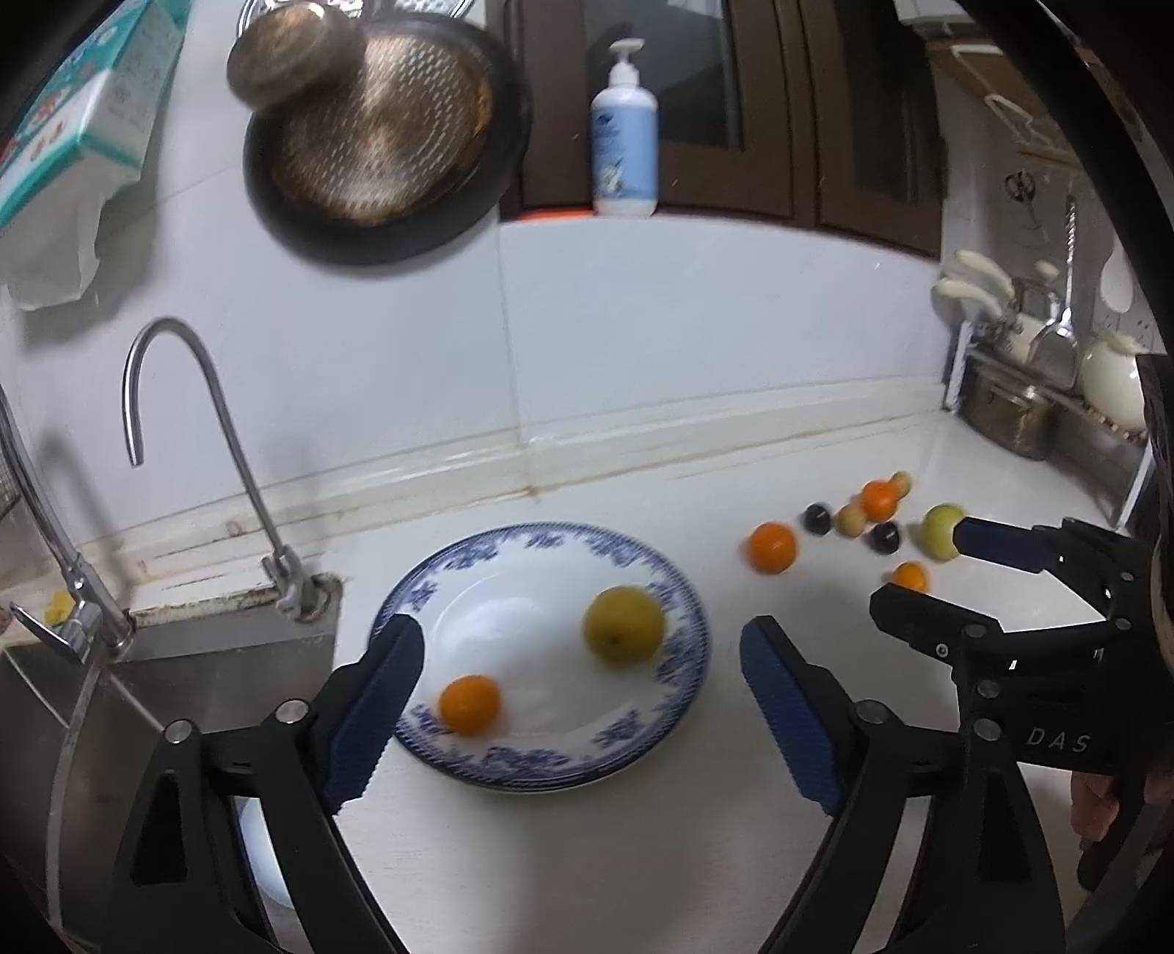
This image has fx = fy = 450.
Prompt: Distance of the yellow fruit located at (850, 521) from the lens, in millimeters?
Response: 344 millimeters.

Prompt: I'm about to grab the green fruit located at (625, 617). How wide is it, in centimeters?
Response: 4.7 centimeters or so.

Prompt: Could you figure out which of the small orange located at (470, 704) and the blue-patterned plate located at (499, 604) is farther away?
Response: Looks like the blue-patterned plate.

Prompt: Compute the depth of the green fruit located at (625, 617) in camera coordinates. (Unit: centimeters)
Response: Close to 24.5 centimeters.

